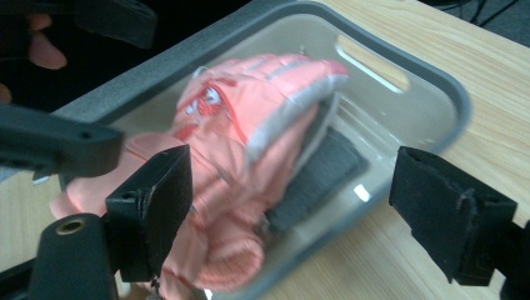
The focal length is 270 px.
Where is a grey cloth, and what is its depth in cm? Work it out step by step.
Location: (335, 165)
Edge pixels: (288, 229), (350, 144)
Size in pixels = sqrt((350 - 288)**2 + (229 - 144)**2) = 105 px
True size ~ 9.4 cm
Distance from the camera = focal length * true size / size in pixels = 270 * 9.4 / 105 = 24.2 cm
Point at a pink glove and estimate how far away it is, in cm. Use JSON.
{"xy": [248, 109], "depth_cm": 16.6}
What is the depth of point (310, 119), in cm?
18.7
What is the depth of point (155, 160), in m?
0.081
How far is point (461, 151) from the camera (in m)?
0.243
